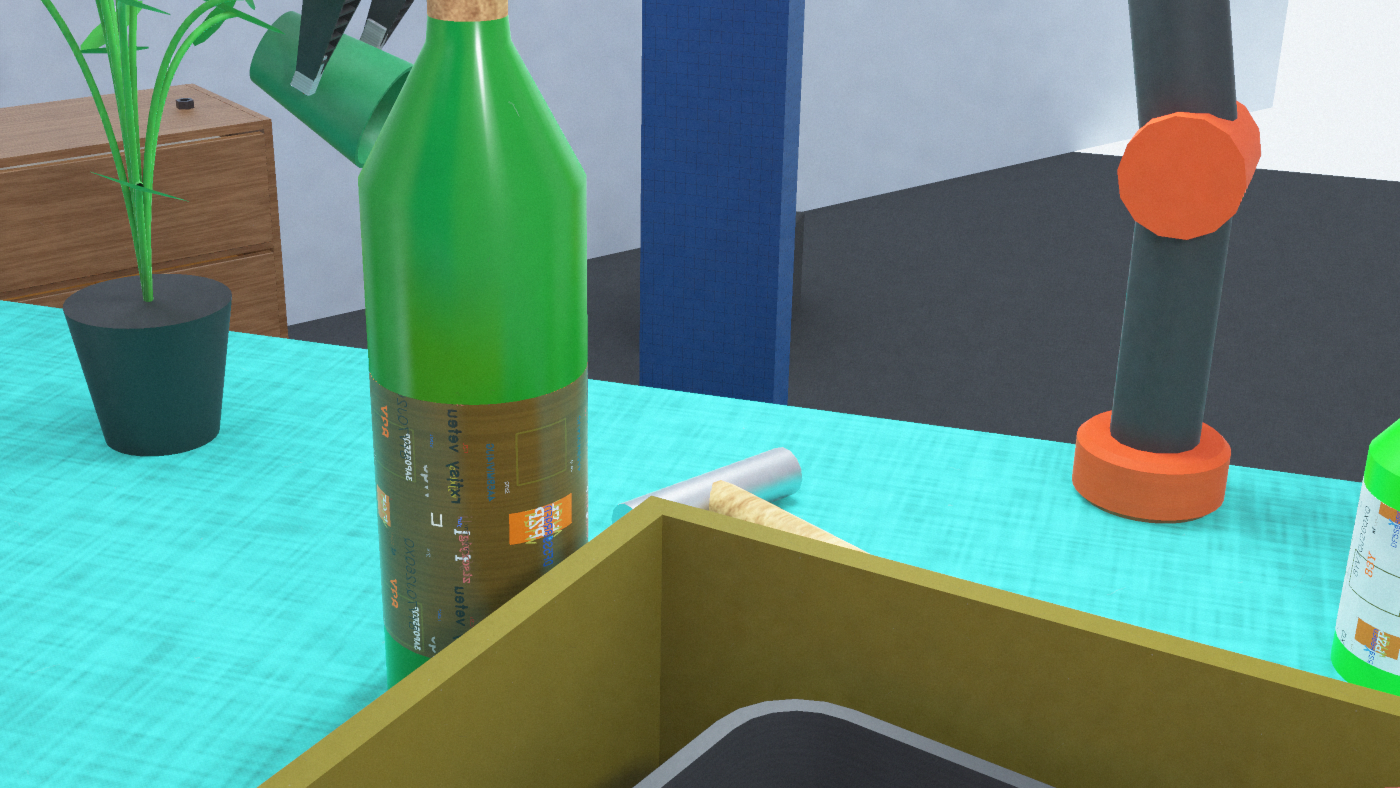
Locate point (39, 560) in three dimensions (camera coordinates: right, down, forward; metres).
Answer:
(-0.329, 0.083, 0.859)

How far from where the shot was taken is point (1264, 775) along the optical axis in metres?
0.567

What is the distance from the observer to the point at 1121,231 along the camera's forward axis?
14.309 ft

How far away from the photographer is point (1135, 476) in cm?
91.1

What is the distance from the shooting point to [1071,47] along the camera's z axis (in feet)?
16.171

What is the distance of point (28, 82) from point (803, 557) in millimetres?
2870

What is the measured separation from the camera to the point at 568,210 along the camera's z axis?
2.143ft

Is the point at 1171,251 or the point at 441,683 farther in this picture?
the point at 1171,251

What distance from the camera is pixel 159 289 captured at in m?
0.987

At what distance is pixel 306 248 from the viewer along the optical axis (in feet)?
11.796

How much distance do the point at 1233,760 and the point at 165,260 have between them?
173.5 centimetres

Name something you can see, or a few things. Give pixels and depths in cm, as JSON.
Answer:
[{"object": "bottle", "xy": [472, 335], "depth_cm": 64.8}]

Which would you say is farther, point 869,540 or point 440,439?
point 869,540

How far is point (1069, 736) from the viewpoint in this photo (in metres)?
0.599

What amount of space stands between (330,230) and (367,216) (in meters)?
3.048

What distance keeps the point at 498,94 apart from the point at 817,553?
0.205 metres

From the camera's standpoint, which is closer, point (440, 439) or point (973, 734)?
point (973, 734)

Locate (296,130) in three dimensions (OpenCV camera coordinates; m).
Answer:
(-0.817, -0.534, 3.496)
